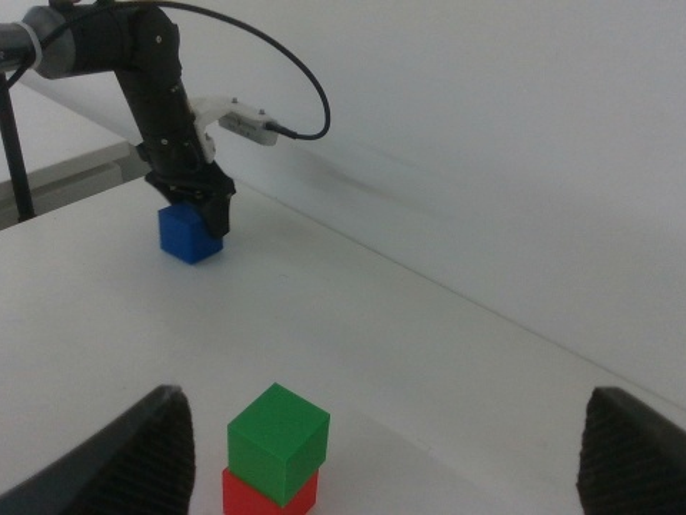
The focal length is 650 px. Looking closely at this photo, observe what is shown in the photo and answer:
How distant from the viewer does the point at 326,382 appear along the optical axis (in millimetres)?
621

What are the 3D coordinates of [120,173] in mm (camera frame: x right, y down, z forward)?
(-349, -131, 1027)

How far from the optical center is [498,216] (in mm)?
681

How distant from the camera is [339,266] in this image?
775 millimetres

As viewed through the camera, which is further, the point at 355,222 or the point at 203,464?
the point at 355,222

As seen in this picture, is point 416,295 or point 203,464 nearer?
point 203,464

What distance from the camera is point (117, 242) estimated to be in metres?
0.777

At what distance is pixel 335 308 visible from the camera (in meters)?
0.709

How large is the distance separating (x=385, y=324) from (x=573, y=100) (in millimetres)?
292

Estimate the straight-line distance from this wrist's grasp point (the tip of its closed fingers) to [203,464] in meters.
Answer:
0.462

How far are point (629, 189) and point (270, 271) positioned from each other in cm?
39.2

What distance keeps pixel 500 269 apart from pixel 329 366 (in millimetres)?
222

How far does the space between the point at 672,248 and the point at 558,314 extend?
0.465ft

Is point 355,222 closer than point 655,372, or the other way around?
point 655,372

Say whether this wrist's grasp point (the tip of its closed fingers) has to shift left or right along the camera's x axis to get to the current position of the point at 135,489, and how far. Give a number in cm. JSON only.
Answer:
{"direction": "left", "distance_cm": 3.7}

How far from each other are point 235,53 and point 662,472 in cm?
82.6

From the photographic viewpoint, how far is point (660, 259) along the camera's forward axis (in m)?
0.594

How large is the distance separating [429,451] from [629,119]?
0.337 m

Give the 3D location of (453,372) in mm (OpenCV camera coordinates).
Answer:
(111, 116, 648)

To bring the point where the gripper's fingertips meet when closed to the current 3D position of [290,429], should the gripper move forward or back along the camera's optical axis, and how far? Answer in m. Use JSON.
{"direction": "forward", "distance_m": 0.317}

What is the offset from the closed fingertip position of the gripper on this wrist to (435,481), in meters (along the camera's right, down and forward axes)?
(0.069, 0.158, 0.428)

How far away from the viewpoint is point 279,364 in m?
0.635

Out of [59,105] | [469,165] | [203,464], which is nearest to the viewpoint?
[203,464]

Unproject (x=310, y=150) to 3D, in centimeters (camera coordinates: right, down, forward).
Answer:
(-4.1, -13.5, 82.3)

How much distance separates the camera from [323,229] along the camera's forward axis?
84.0 centimetres

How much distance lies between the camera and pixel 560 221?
0.638 m

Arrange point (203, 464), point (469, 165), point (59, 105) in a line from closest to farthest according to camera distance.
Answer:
point (203, 464)
point (469, 165)
point (59, 105)
